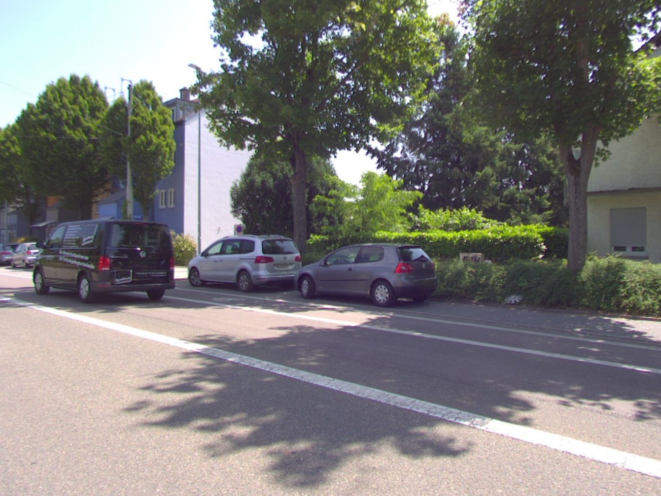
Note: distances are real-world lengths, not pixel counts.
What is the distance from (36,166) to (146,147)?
11.9 meters

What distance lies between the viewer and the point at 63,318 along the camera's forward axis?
31.5ft

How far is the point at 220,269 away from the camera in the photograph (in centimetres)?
1639

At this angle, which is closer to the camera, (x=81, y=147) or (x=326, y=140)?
(x=326, y=140)

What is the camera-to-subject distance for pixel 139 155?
3236 centimetres

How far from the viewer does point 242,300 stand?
1342 cm

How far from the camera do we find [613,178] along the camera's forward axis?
18049 mm

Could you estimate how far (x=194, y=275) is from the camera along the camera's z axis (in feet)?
38.7

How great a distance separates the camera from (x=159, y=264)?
11.2 m

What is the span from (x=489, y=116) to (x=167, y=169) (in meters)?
22.8

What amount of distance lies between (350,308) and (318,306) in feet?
2.76

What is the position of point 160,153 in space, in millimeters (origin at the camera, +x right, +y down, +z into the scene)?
(-10072, -5511, 30679)

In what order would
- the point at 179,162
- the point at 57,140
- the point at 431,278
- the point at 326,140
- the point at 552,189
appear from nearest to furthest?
the point at 431,278
the point at 326,140
the point at 179,162
the point at 57,140
the point at 552,189

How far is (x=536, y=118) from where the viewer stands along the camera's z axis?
10901 mm

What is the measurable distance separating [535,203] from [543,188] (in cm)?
175

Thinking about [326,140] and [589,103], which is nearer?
[589,103]

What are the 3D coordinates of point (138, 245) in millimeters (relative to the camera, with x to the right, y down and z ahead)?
(-4308, -68, 11751)

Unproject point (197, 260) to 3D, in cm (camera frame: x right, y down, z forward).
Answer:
(-306, 26, 1199)

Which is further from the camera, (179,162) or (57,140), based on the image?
(57,140)

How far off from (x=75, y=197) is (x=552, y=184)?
37.2 m

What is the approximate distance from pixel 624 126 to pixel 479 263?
5.03 meters

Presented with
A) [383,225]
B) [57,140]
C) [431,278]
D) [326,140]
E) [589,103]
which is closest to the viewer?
[589,103]

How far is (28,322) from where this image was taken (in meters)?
9.08
